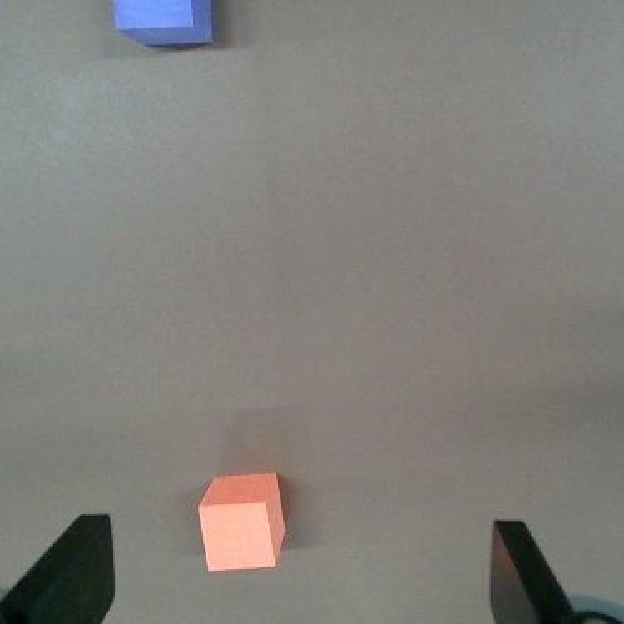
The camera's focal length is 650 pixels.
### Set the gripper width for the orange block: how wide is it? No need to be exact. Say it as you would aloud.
Seven centimetres.

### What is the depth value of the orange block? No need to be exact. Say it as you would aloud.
Fifty-five centimetres.

